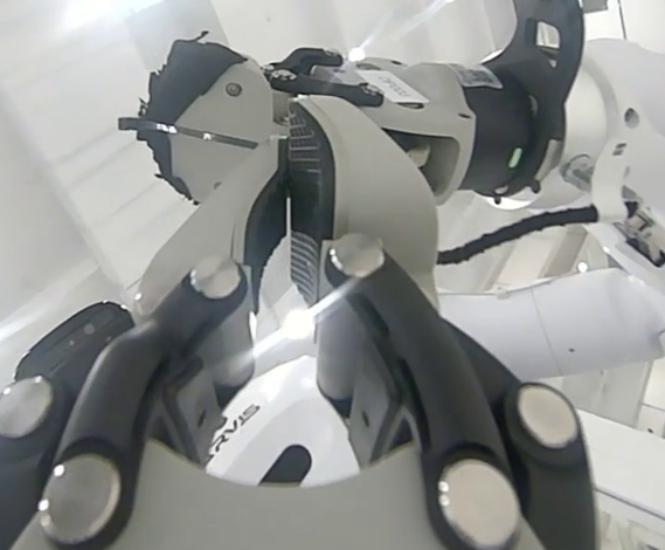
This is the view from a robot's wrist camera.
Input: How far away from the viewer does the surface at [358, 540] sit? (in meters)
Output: 0.071 meters
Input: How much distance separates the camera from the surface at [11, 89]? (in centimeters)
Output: 211.8 centimeters
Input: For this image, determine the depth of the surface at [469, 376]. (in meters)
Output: 0.085 meters
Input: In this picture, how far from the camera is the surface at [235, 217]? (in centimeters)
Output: 11.1 centimeters
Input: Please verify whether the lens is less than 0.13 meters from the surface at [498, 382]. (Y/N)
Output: Y
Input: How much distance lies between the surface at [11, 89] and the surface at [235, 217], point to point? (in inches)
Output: 102.7 inches
